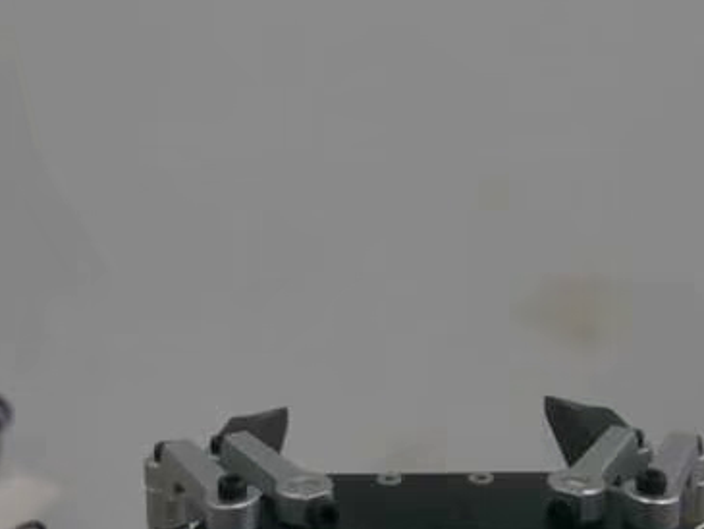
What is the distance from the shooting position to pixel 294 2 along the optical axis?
0.658 metres

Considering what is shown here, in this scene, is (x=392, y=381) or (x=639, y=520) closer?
(x=639, y=520)

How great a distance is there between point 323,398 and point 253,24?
390mm

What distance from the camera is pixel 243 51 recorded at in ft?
2.178

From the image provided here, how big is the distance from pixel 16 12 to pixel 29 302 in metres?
0.316

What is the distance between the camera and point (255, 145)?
2.160 ft

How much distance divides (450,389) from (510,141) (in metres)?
0.254

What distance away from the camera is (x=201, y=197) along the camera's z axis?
671mm

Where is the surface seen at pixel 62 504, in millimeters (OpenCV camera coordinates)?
(-301, 251, 677)

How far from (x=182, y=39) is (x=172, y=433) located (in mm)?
409

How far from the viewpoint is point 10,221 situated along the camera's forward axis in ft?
2.328

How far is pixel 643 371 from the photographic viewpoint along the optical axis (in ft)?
2.016

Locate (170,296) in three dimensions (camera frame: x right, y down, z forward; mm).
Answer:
(-188, 33, 675)

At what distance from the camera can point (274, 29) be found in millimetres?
660

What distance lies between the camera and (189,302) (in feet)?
2.207

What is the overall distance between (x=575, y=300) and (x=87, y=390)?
1.682 ft

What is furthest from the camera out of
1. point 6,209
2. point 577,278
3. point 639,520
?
point 6,209

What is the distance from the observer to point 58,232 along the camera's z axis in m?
0.700

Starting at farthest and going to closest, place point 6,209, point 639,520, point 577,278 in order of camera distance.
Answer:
point 6,209, point 577,278, point 639,520

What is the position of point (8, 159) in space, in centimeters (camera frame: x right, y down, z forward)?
(-37.1, -11.4, 70.8)

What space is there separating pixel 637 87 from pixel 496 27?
153 millimetres

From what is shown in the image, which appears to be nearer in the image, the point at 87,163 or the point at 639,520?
the point at 639,520
